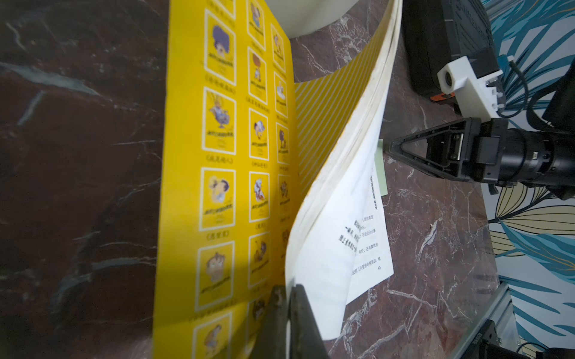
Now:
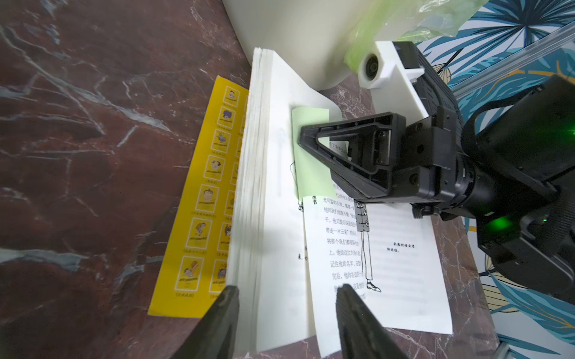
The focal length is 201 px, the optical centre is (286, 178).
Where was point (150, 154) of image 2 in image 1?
[73, 130]
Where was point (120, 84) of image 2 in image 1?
[3, 28]
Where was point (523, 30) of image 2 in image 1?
out of view
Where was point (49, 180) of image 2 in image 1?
out of view
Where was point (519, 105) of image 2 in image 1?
moved
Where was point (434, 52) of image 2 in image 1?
out of view
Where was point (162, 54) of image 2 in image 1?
out of view
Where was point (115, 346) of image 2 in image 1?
out of view
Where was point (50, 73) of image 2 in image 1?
out of view
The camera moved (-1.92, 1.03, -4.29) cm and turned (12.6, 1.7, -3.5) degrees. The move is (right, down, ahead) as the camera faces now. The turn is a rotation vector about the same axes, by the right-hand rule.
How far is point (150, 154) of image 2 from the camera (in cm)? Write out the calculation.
Same point in image 1: (73, 130)
Lens distortion: small
Without the rotation = (73, 130) rotated by (-12.6, -1.7, 3.5) degrees = (70, 161)
Shift in x = 70 − 150 = -80 px
Pixels from centre = 70 − 286 = -216 px
Depth = (focal length × move right − pixels from centre × move ahead) / shift = (201 × (-1.92) − (-216) × (-4.29)) / (-80) = (-385.92 − 926.64) / (-80) = -1312.56 / (-80) = 16.4 cm
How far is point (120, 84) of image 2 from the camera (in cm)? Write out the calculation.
Same point in image 1: (3, 28)
Lens distortion: small, but non-square pixels can throw off triangulation
Depth by eye ≈ 16.2 cm
